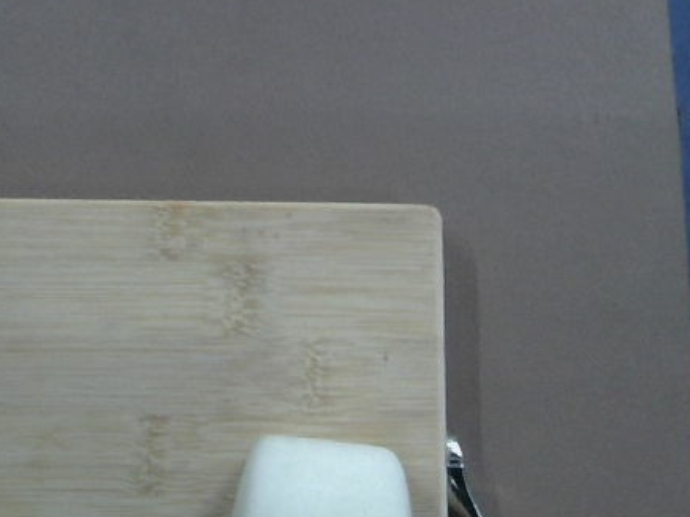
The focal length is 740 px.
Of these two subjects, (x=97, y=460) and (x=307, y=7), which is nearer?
(x=97, y=460)

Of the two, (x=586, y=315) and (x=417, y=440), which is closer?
(x=417, y=440)

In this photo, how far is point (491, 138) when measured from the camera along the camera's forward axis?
21.0 centimetres

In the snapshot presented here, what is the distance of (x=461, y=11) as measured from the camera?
0.214 meters

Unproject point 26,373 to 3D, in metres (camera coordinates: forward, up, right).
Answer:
(0.176, -0.028, -0.078)

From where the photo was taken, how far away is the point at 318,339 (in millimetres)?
182

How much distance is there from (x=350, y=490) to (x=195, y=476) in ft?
0.151

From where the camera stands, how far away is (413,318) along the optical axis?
0.185m

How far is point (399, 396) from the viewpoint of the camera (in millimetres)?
182

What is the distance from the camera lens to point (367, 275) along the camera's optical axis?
0.606ft

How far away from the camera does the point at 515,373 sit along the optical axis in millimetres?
202

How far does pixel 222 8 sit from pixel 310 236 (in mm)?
75

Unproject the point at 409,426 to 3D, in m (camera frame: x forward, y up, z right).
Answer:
(0.181, -0.041, 0.015)

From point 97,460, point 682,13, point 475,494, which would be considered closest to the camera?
point 97,460

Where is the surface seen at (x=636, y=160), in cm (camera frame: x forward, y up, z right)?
(21.3, 2.8, 8.2)

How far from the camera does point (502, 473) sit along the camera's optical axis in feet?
0.651

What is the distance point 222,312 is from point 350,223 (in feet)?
0.128

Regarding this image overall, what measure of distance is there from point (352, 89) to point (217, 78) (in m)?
0.038

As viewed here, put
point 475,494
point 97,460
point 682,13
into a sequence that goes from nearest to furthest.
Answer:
point 97,460 < point 475,494 < point 682,13

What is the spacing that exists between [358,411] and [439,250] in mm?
45

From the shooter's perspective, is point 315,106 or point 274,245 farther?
point 315,106

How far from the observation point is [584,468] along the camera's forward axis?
201mm

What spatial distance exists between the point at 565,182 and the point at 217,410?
0.114 metres
